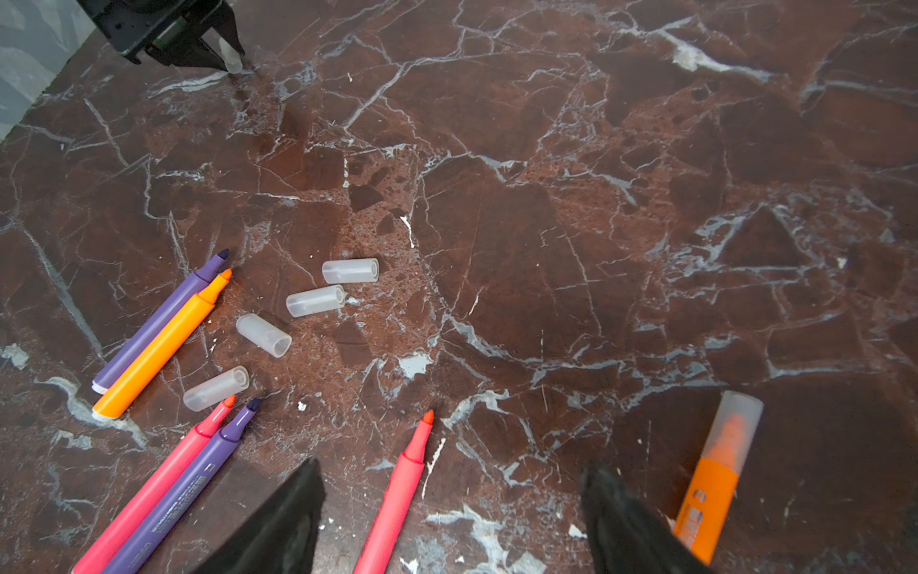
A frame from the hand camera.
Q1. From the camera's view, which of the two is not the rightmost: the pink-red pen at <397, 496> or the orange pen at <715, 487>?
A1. the pink-red pen

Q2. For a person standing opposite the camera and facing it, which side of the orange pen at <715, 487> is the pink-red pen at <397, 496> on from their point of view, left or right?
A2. right

